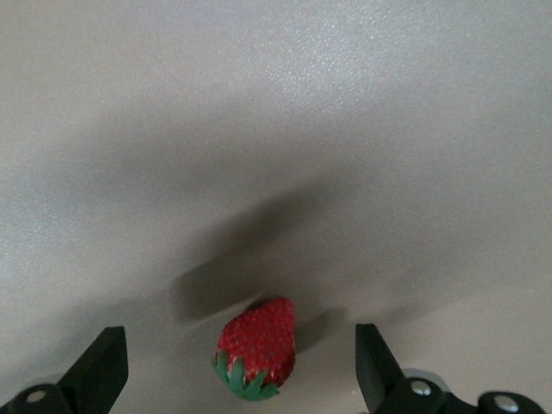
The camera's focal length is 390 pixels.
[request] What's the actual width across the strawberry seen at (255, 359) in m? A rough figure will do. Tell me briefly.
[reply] I'd put it at 0.03 m.
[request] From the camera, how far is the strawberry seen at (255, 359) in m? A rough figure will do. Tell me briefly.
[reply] I'd say 0.15 m.
